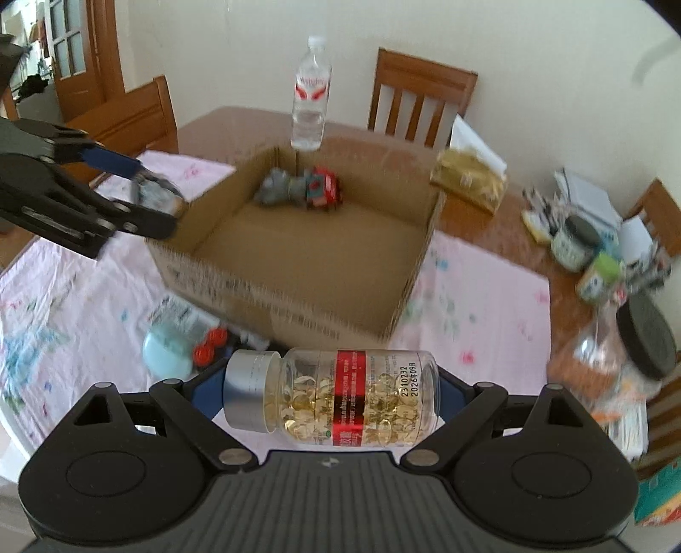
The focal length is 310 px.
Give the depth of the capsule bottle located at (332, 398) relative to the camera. approximately 0.111 metres
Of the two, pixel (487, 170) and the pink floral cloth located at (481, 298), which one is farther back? pixel (487, 170)
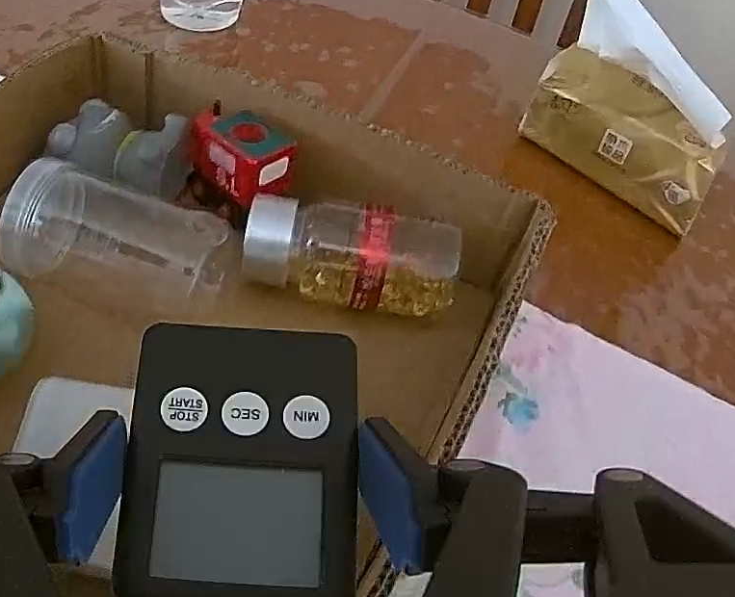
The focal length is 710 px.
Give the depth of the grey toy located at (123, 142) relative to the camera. approximately 0.313 metres
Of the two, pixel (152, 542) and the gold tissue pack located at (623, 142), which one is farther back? the gold tissue pack located at (623, 142)
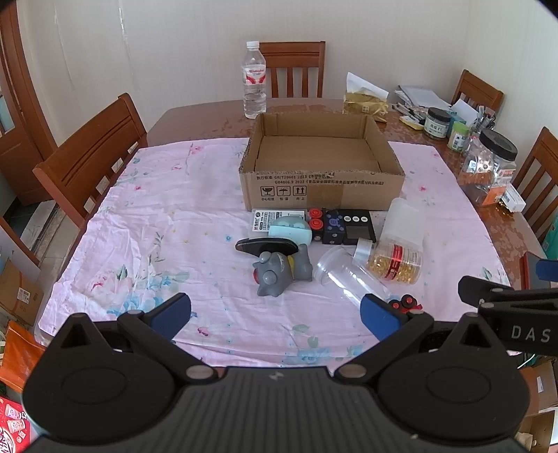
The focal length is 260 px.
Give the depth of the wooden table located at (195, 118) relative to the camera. approximately 0.691 metres
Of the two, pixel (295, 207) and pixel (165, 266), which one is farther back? pixel (295, 207)
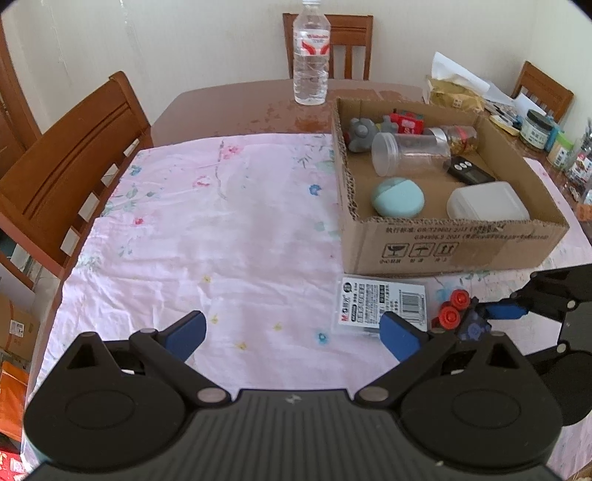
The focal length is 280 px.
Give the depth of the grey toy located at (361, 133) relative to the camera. approximately 0.310 metres
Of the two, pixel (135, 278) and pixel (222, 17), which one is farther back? pixel (222, 17)
